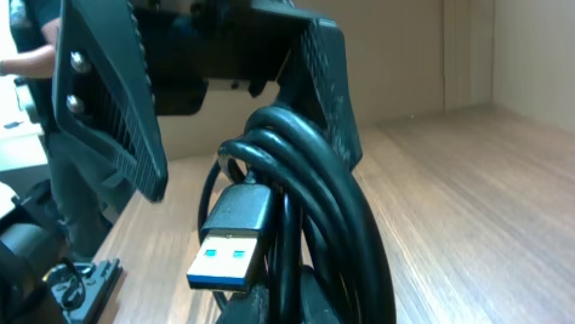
(1) What distance separates the surface at column 138, row 87 from the camera?
A) 22 centimeters B) 13 centimeters C) 4 centimeters D) 8 centimeters
Solution: B
(2) What is the range offset of the surface at column 193, row 155 behind the surface at column 552, row 118?
A) 18 centimeters B) 8 centimeters C) 40 centimeters D) 4 centimeters
Solution: A
(3) Of the surface at column 451, row 145 and the surface at column 568, row 178, which sits deeper in the scene?
A) the surface at column 568, row 178 B) the surface at column 451, row 145
Solution: B
(4) Of the surface at column 201, row 162 and the surface at column 266, row 140, which has the smaller depth?
A) the surface at column 201, row 162 B) the surface at column 266, row 140
Solution: B
(5) Report the point-to-point distance between the surface at column 552, row 118 and the surface at column 568, row 178.
A) 75 centimeters B) 39 centimeters C) 21 centimeters
Solution: C
